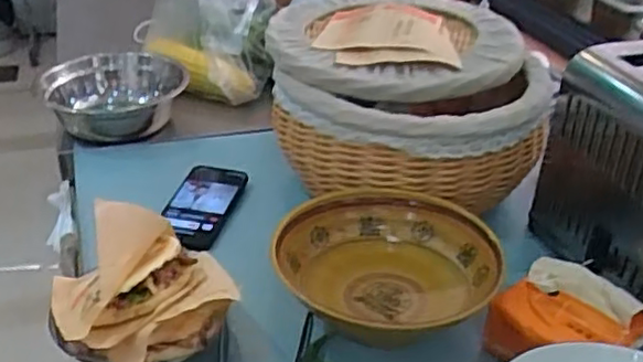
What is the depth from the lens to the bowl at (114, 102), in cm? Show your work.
Edge pixels: (39, 90), (188, 83)
Physical size across the line of sight ≈ 21.7 cm
Size in pixels = sqrt((188 - 39)^2 + (90 - 83)^2) = 149 px
Focal length ≈ 720 px
Depth = focal length * physical size / size in pixels = 720 * 21.7 / 149 = 104.9 cm
